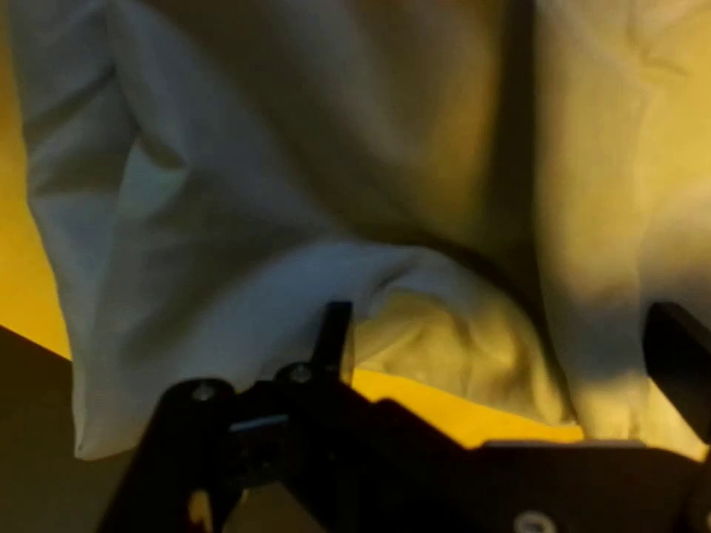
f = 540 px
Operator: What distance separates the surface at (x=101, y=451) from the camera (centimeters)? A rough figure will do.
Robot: 17
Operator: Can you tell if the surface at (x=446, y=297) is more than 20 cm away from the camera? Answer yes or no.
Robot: No
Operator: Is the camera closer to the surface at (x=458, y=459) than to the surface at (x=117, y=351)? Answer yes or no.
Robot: Yes
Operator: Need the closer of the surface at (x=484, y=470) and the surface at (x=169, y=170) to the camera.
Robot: surface at (x=484, y=470)
